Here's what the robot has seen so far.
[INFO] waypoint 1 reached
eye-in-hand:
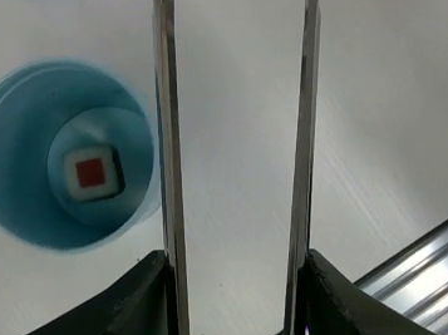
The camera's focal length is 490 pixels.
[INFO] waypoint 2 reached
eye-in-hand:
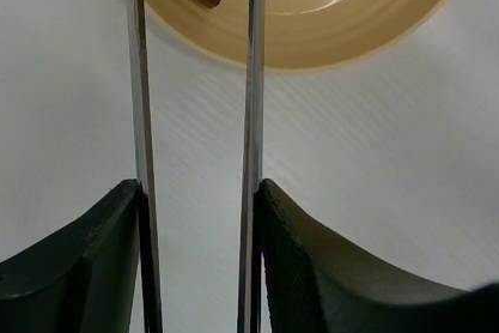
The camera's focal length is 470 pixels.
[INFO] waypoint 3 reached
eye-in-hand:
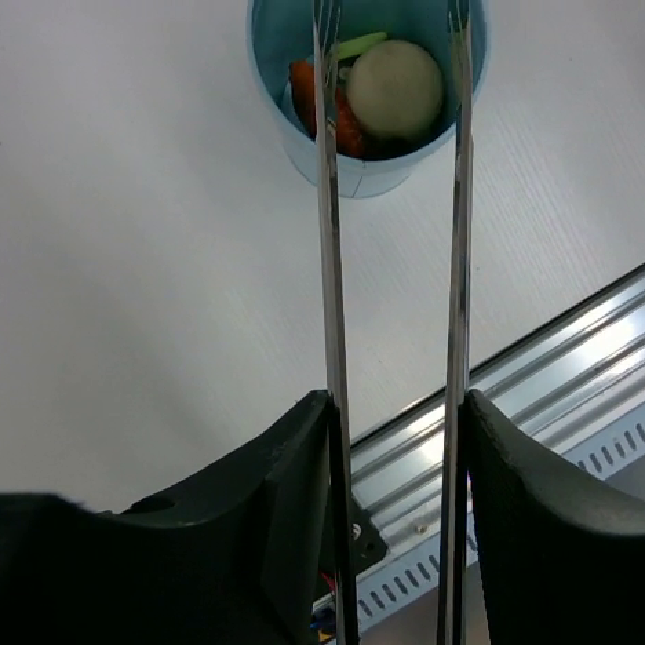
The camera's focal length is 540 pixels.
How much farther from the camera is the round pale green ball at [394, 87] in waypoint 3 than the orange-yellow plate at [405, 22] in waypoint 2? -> 7 cm.
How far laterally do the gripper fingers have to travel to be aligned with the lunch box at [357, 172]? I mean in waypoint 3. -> 2 cm to the left.
